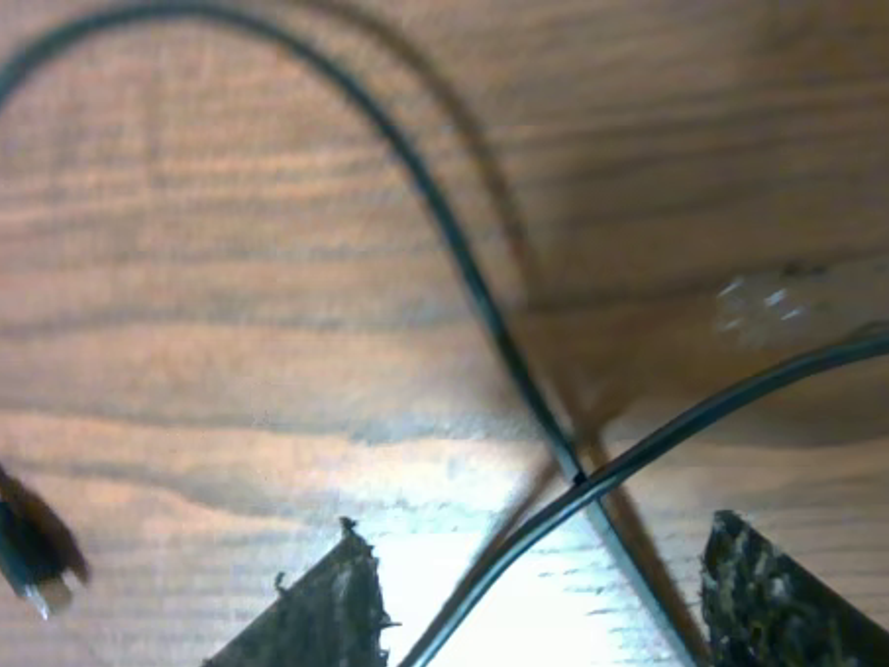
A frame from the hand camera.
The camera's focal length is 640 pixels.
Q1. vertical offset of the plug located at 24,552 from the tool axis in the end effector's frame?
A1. 39 mm down

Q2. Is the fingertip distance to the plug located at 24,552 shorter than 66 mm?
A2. no

